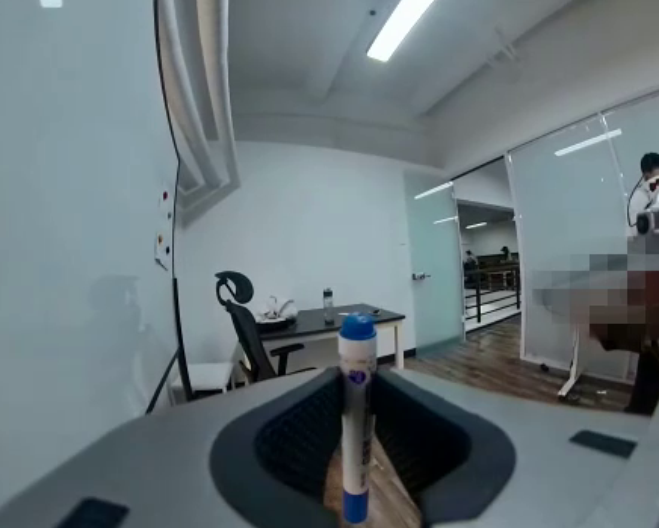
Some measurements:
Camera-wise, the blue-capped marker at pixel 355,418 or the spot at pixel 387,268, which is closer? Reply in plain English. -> Weighing the blue-capped marker at pixel 355,418 against the spot at pixel 387,268 for camera distance, the nearer is the blue-capped marker at pixel 355,418.
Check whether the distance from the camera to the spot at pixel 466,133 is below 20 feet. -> yes
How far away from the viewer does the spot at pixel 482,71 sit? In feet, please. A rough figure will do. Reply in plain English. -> The camera is separated from the spot at pixel 482,71 by 6 feet.
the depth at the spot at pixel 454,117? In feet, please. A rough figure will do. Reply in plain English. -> The camera is separated from the spot at pixel 454,117 by 8 feet.
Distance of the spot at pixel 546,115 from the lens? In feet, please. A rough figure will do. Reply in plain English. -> As far as I can tell, the spot at pixel 546,115 is 4 feet from the camera.
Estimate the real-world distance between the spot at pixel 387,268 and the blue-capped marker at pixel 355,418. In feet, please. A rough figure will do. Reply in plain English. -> Straight-line distance, the spot at pixel 387,268 to the blue-capped marker at pixel 355,418: 8 feet.
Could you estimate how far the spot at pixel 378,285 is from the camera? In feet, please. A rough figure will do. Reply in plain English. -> In this image, the depth of the spot at pixel 378,285 is roughly 8 feet.
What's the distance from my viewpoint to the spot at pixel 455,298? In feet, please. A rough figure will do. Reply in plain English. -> In camera coordinates, the spot at pixel 455,298 has a depth of 9 feet.
